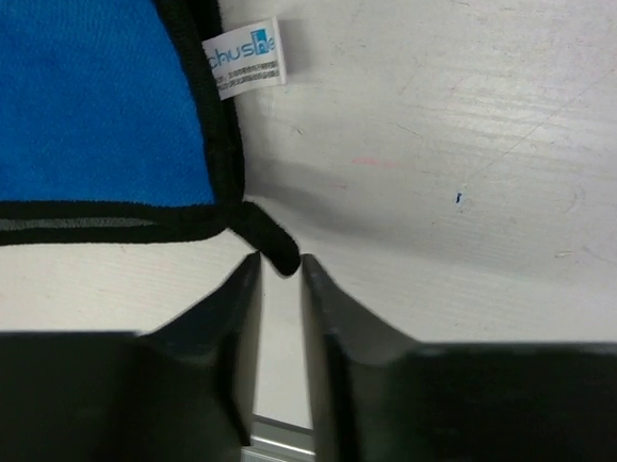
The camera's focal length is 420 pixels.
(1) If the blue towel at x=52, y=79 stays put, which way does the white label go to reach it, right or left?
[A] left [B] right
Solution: A
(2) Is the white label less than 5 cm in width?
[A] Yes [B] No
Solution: A
